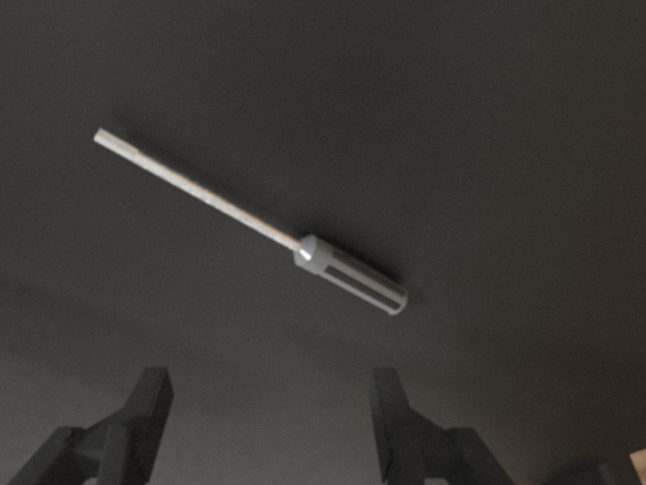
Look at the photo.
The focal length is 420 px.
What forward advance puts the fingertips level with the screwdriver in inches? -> 0.9
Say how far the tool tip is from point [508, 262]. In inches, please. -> 3.7
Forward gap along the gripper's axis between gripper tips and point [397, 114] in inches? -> 0.7
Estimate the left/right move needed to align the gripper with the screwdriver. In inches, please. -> right: 0.4
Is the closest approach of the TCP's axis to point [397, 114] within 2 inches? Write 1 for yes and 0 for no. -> 0
